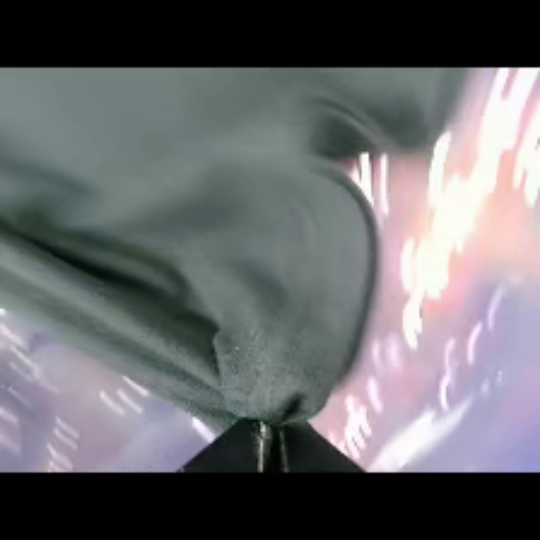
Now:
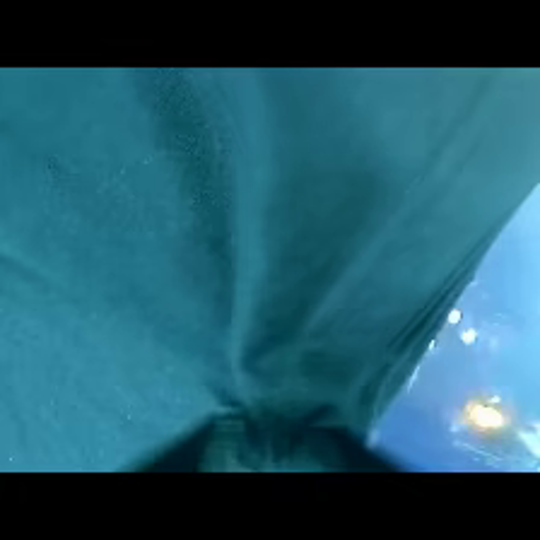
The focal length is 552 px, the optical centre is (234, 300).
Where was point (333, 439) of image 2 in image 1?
on the gripper
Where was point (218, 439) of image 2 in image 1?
on the gripper
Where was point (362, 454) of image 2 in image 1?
on the gripper
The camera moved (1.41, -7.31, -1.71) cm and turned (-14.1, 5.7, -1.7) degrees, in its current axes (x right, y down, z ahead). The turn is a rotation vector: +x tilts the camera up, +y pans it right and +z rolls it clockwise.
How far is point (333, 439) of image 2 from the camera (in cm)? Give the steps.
Same point in image 1: it moves with the camera, so can't triangulate
Depth: about 13.2 cm
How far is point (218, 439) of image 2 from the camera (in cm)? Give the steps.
Same point in image 1: it moves with the camera, so can't triangulate
Depth: about 13.2 cm
